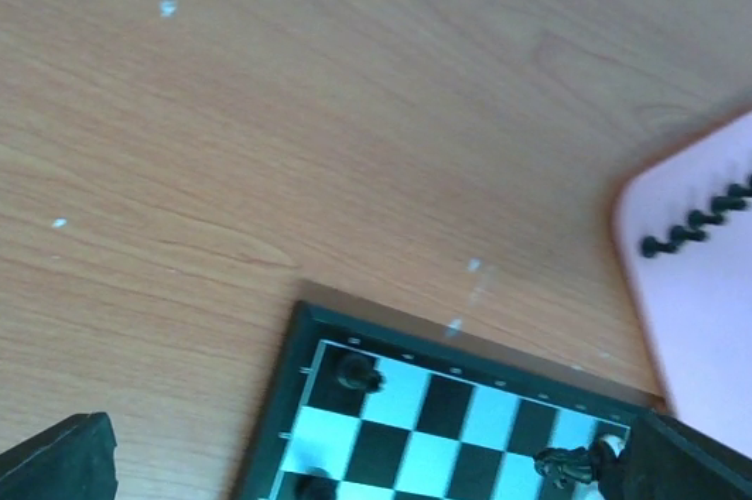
> What is the Euclidean distance between the black pawn at (358, 373) and the pink tray at (731, 305)? I need it in cm. Return JSON.
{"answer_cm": 31.7}
> What's the grasp width for the black pawn at (358, 373)? I need it in cm. Return JSON.
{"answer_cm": 2.2}
